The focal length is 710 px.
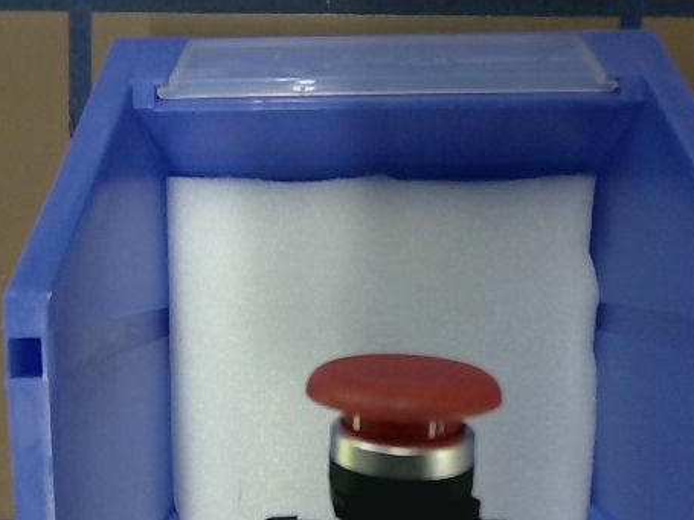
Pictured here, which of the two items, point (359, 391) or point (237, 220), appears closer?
point (359, 391)

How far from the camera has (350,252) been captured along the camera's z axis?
0.28 meters

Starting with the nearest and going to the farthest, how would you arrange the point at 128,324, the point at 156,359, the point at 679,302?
the point at 679,302 < the point at 128,324 < the point at 156,359

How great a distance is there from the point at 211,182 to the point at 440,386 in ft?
0.55

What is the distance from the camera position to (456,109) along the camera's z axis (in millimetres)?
248

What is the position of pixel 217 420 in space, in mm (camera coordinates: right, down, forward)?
(-53, 65, 284)

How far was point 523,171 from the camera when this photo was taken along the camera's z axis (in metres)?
0.28

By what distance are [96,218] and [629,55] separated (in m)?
0.19

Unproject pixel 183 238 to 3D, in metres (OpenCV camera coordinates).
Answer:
(-0.065, -0.008, 0.283)

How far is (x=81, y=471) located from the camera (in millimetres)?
196

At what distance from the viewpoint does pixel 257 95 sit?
24.7 cm

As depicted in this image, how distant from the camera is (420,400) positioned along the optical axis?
14.1cm

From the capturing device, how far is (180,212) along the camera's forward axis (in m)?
0.28

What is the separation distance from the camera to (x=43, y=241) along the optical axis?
0.625ft

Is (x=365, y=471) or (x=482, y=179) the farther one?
(x=482, y=179)

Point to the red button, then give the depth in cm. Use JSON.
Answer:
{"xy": [403, 438], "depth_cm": 14.1}

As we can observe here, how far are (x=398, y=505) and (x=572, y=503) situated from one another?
0.576ft

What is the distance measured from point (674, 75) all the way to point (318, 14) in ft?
0.49
